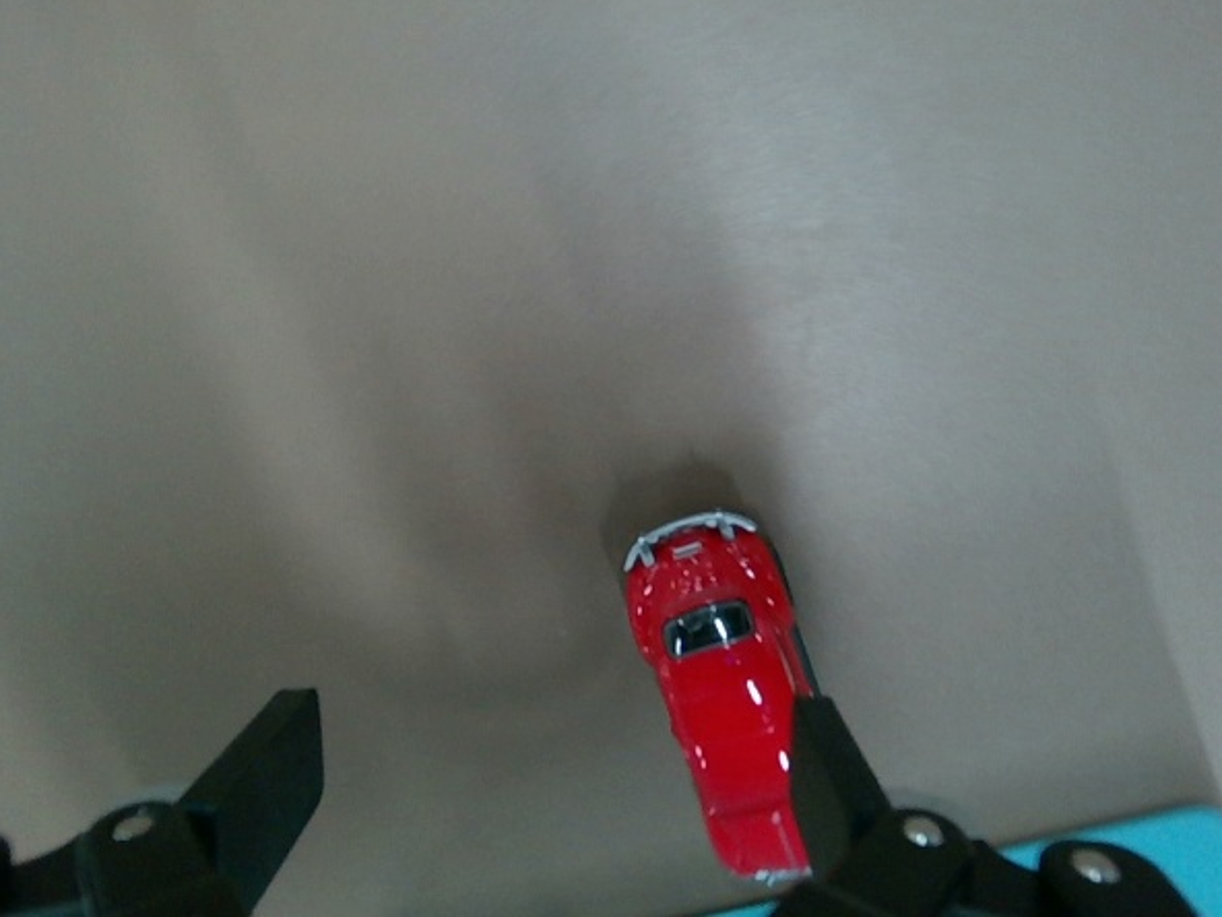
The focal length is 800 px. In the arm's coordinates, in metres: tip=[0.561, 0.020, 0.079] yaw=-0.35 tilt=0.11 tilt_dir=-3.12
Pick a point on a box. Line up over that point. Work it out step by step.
Box: pixel (1190, 843)
Spot straight below the gripper: (604, 579)
Error right in the image ≈ 0.164 m
Error up in the image ≈ -0.068 m
Image right, in the arm's axes = (cos(yaw), sin(yaw)) = (cos(-0.35), sin(-0.35)) = (0.939, -0.343)
Image up, in the arm's axes = (-sin(yaw), cos(yaw)) = (0.343, 0.939)
Move = error right × image right + error up × image up = 0.164 × (0.939, -0.343) + (-0.068) × (0.343, 0.939) = (0.131, -0.120) m
New position = tip + move = (0.561, 0.020) + (0.131, -0.120) = (0.692, -0.100) m
Length of the move = √(0.131² + (-0.120)²) = 0.178 m
Lined up to begin with (within 0.02 m)? 0.178 ≥ 0.02, so no
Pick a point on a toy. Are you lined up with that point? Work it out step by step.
Toy: pixel (733, 707)
Spot straight below the gripper: (604, 579)
Error right in the image ≈ 0.037 m
Error up in the image ≈ -0.019 m
Image right, in the arm's axes = (cos(yaw), sin(yaw)) = (cos(-0.35), sin(-0.35)) = (0.939, -0.343)
Image up, in the arm's axes = (-sin(yaw), cos(yaw)) = (0.343, 0.939)
Move = error right × image right + error up × image up = 0.037 × (0.939, -0.343) + (-0.019) × (0.343, 0.939) = (0.028, -0.031) m
New position = tip + move = (0.561, 0.020) + (0.028, -0.031) = (0.589, -0.011) m
Length of the move = √(0.028² + (-0.031)²) = 0.042 m
Lined up (within 0.02 m)? 0.042 ≥ 0.02, so no
